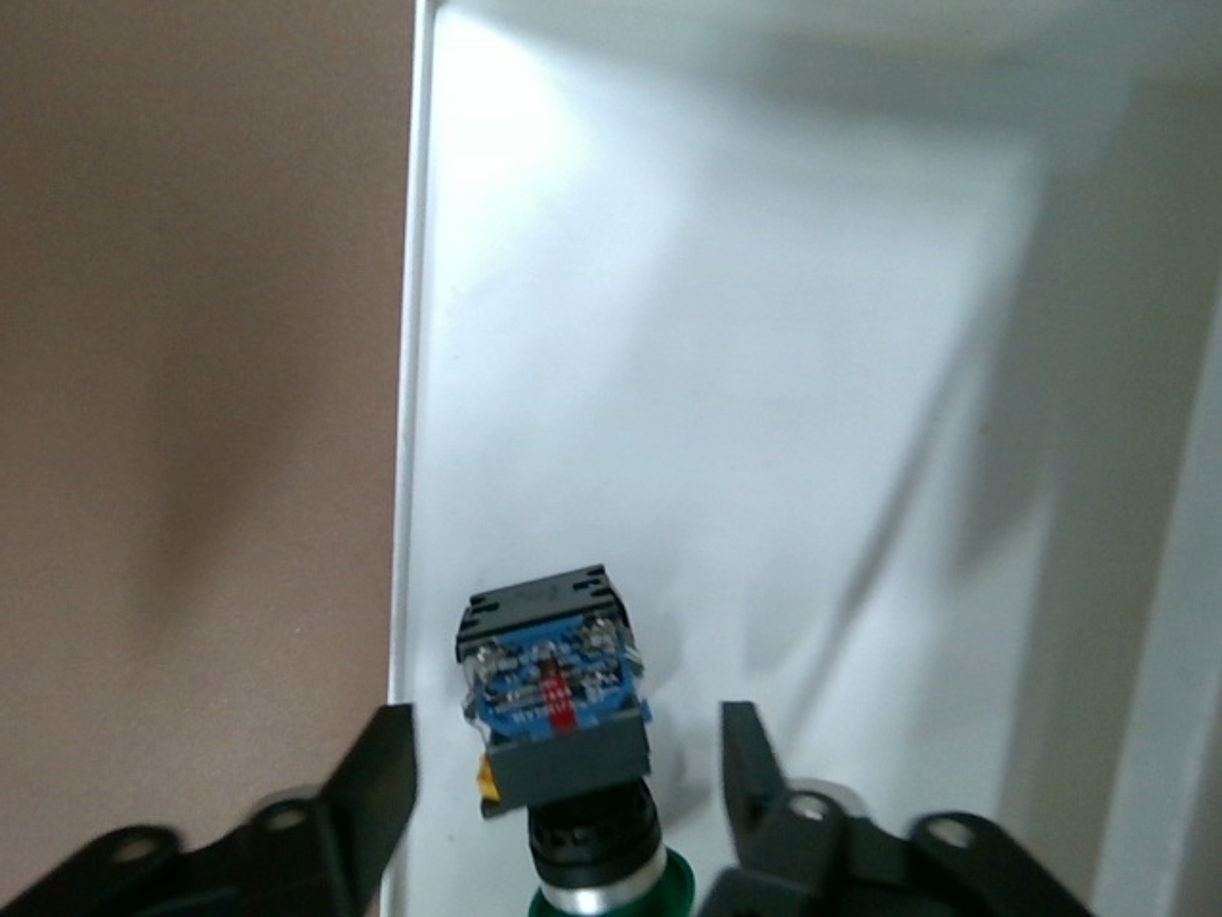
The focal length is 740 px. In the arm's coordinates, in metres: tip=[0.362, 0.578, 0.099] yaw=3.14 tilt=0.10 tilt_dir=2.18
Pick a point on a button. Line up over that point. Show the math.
Button: at (560, 726)
Spot straight below the gripper: (567, 730)
Error right in the picture ≈ -0.001 m
Error up in the picture ≈ 0.008 m
Picture right, in the arm's axes = (cos(yaw), sin(yaw)) = (cos(3.14), sin(3.14)) = (-1.000, 0.002)
Picture up, in the arm's axes = (-sin(yaw), cos(yaw)) = (-0.002, -1.000)
Move = error right · picture right + error up · picture up = -0.001 · (-1.000, 0.002) + 0.008 · (-0.002, -1.000) = (0.001, -0.008) m
New position = tip + move = (0.362, 0.578) + (0.001, -0.008) = (0.363, 0.570) m
Distance to move = √(0.001² + (-0.008)²) = 0.008 m
Already lined up (within 0.02 m)? 0.008 < 0.02, so yes
